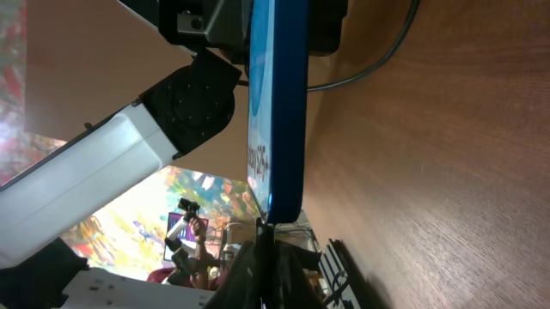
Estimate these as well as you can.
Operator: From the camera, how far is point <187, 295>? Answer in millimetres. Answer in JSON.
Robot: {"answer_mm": 293}
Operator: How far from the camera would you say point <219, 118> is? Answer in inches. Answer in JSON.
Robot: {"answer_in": 8.8}
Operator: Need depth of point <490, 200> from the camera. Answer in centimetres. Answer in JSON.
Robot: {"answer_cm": 26.0}
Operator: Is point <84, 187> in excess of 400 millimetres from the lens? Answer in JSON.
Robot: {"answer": false}
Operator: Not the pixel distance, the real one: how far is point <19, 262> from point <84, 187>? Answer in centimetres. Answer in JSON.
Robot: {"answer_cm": 7.5}
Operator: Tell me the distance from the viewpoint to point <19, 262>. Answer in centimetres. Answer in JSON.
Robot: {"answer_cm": 22.4}
